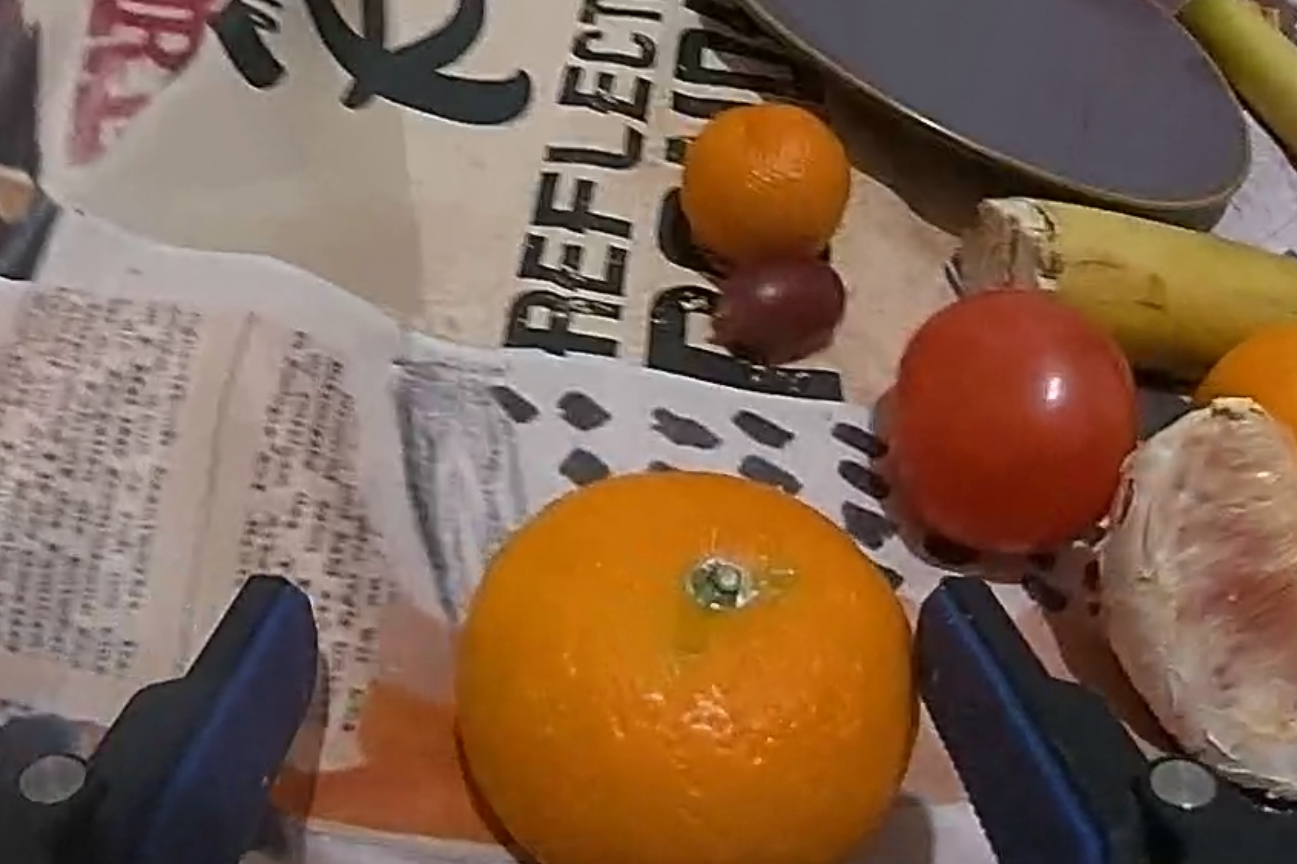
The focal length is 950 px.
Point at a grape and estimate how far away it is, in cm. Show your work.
Position in the image: (780, 303)
Endpoints: (712, 319), (845, 306)
Size in the image = √((845 − 712)² + (319 − 306)²) = 134 px
Physical size ≈ 2.8 cm
Depth = focal length × physical size / size in the image = 950 × 2.8 / 134 = 19.9 cm
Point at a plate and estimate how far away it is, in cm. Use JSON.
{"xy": [969, 49], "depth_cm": 28.0}
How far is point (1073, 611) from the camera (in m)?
0.159
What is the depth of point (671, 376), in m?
0.185
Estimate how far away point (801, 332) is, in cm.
19.1
